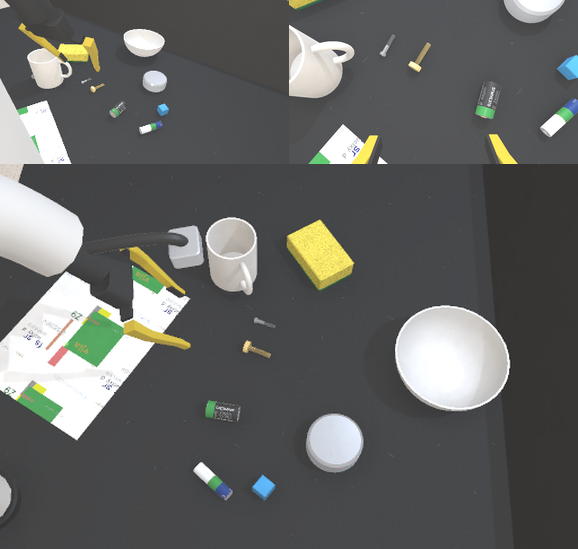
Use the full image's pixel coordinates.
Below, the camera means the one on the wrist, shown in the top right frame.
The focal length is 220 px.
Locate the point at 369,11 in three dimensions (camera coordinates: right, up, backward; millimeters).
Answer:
(-103, 113, -346)

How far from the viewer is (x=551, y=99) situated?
32.7cm

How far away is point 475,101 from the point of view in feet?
1.072

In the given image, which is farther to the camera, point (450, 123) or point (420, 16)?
point (420, 16)

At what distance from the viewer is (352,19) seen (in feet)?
1.127

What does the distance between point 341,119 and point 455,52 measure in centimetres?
20.1

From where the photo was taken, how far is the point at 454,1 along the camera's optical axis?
1.140 ft

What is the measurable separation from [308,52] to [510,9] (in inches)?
11.21

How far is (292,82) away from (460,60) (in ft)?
0.726

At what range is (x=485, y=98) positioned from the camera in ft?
0.996

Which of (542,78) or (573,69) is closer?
(573,69)

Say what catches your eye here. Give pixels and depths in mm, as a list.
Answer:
- bolt [419, 59]: 323 mm
- cube [570, 68]: 309 mm
- battery [488, 99]: 301 mm
- mug [314, 65]: 256 mm

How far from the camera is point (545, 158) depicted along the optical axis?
316mm

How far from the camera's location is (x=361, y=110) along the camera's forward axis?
1.067ft

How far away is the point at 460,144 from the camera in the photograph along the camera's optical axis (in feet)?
1.045

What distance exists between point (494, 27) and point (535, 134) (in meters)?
0.174

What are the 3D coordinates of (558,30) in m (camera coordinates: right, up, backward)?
(0.197, 0.081, -0.341)
